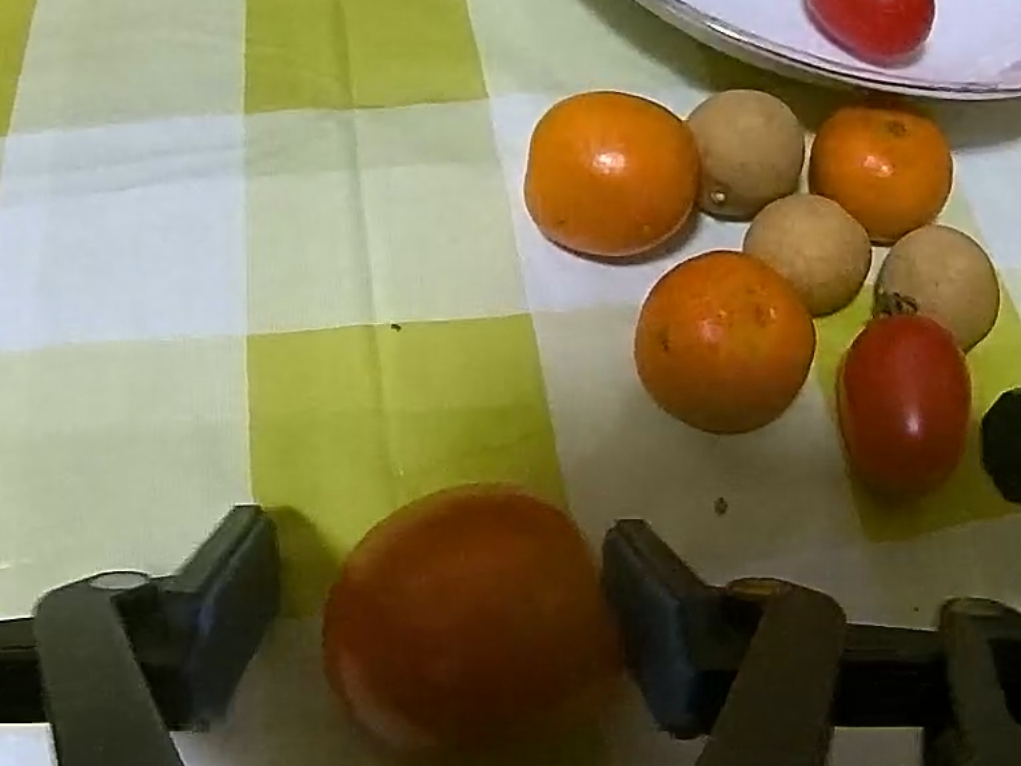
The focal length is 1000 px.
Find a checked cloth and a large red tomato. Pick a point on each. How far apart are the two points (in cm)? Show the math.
Checked cloth: at (130, 158), depth ≈ 20.5 cm
Large red tomato: at (470, 634), depth ≈ 11.9 cm
Difference across the image ≈ 10.1 cm
Depth difference = 20.5 − 11.9 = 8.6 cm
Total distance = √(difference across the image² + depth difference²) = √(10.1² + 8.6²) = 13.3 cm
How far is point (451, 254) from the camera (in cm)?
19.6
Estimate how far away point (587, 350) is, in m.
0.186
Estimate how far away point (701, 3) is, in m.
0.225
